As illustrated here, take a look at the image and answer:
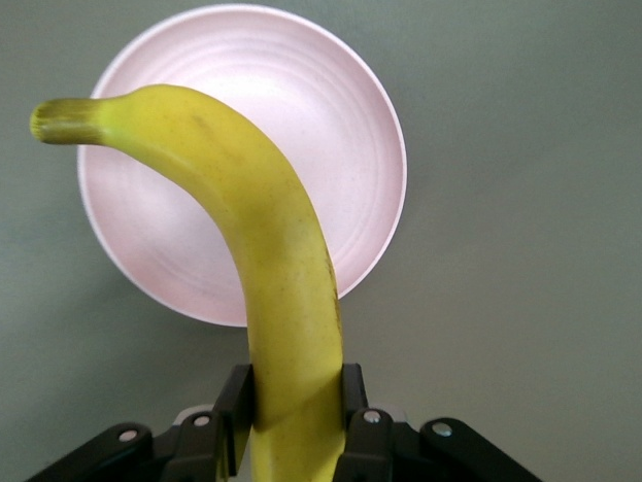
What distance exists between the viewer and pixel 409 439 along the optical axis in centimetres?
11.2

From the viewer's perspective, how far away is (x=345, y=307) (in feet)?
1.02

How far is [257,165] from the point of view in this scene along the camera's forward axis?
0.14 m

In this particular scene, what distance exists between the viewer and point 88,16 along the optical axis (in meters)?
0.23

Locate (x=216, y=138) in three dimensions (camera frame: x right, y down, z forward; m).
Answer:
(-0.036, -0.035, 0.138)

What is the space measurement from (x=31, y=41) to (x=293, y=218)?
8.31 inches

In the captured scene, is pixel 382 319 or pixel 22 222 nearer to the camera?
pixel 22 222

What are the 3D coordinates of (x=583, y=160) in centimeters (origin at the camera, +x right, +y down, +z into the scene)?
(19.9, -6.1, 29.8)

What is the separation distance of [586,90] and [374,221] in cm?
18.0

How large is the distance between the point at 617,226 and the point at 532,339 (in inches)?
4.57

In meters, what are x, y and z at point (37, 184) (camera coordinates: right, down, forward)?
(-0.182, -0.036, 0.255)

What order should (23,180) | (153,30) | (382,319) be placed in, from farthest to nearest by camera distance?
(382,319)
(23,180)
(153,30)

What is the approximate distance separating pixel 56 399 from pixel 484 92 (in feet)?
1.27

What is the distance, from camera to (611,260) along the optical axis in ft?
1.08

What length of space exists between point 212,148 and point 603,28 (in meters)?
0.29

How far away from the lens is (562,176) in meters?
0.30

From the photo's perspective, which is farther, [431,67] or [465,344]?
[465,344]

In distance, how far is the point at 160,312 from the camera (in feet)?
0.96

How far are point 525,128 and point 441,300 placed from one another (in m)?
0.14

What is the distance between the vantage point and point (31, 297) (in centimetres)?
27.7

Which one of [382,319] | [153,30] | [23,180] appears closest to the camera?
[153,30]

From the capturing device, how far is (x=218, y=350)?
309 millimetres

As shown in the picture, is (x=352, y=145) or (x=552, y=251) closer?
(x=352, y=145)
